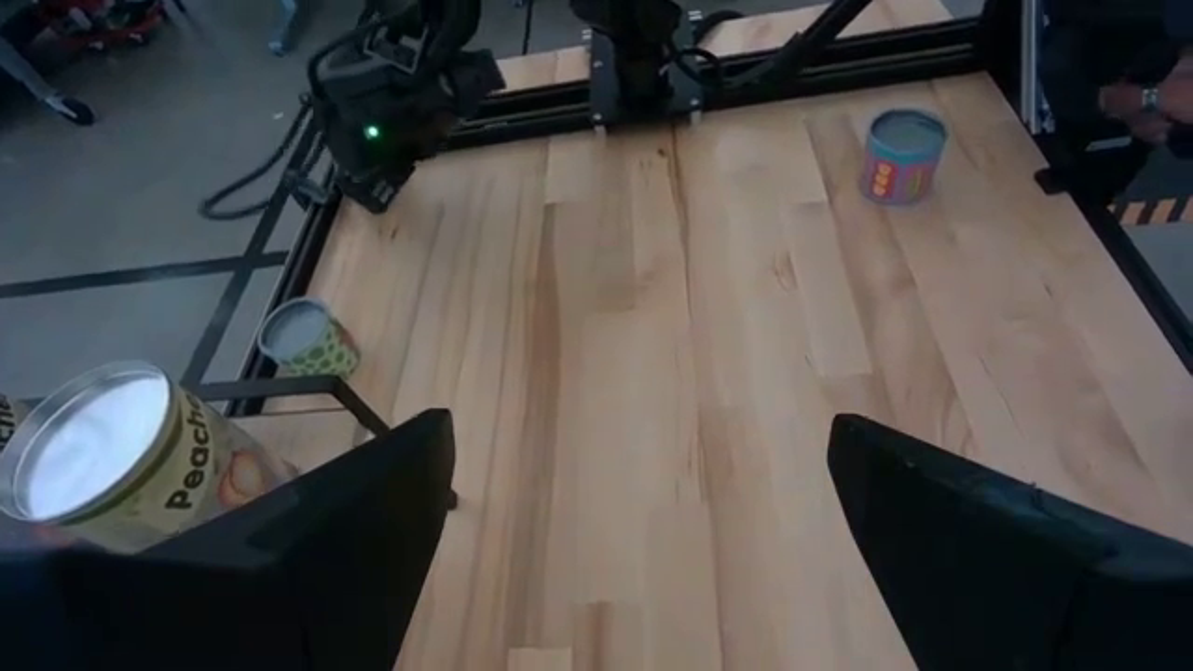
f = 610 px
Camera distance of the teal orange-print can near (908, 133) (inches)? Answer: 20.6 in
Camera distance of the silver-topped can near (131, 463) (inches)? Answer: 8.6 in
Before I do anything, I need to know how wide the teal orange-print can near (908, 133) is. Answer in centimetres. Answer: 5.9 cm
